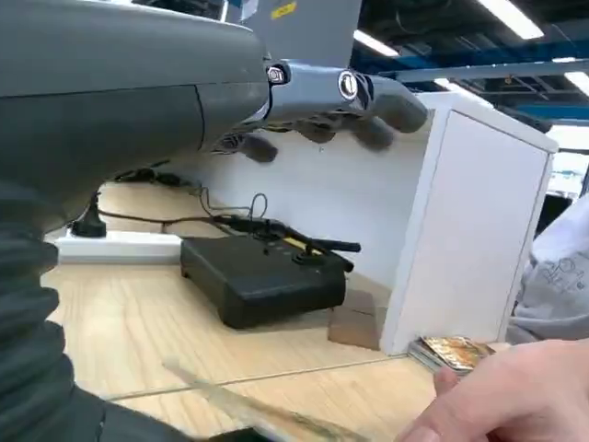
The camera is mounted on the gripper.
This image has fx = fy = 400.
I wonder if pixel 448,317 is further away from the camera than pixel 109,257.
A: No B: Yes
A
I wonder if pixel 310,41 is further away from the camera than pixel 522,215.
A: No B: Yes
B
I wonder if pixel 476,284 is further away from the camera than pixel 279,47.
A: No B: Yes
A
